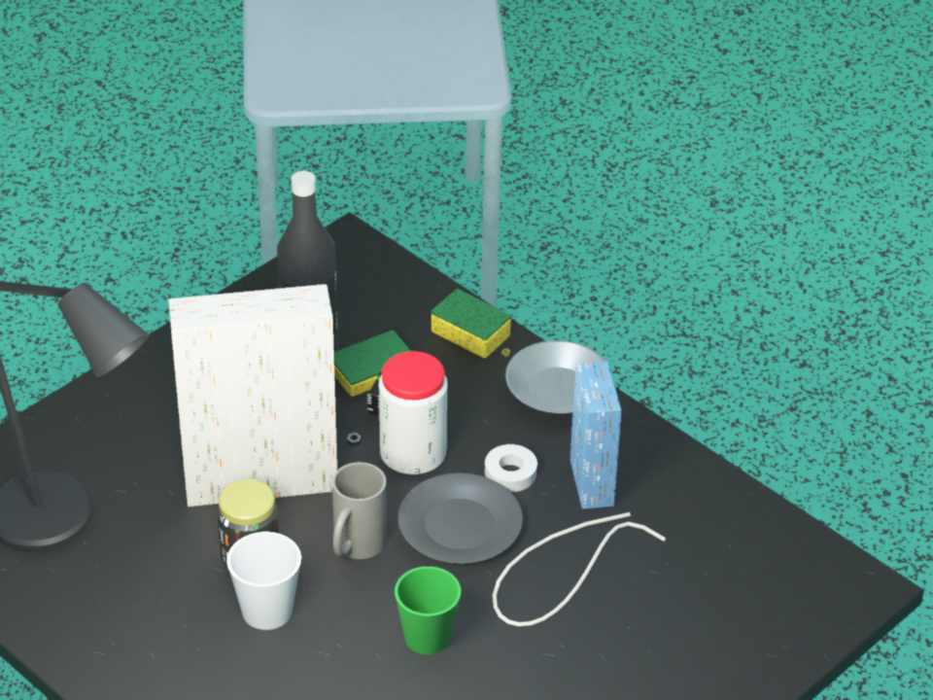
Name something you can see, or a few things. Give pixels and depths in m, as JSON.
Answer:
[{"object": "plate", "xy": [548, 374], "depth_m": 3.252}, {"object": "box", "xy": [595, 435], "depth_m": 2.987}]

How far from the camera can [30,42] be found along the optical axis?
4868 millimetres

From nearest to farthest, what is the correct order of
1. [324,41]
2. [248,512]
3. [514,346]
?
1. [248,512]
2. [514,346]
3. [324,41]

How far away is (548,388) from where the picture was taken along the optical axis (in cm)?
323.2

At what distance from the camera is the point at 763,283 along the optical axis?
4.35m

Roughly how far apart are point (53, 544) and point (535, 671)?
622 millimetres

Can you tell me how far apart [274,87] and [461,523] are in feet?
3.91

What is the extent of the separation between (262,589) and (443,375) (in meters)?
0.38

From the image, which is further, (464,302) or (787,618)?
(464,302)

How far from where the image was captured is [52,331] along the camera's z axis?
423.1cm

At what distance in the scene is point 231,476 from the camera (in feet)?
9.98

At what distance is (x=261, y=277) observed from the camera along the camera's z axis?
3.40 metres

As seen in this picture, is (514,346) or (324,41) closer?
(514,346)

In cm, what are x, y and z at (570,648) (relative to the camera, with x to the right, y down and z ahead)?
(12.4, 35.8, 290.2)

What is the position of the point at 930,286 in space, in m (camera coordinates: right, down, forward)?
(0.834, -0.114, 4.353)

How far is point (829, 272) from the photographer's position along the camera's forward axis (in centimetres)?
437.7

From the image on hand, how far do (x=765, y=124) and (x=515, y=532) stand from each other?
6.161ft

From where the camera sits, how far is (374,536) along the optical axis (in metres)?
2.99
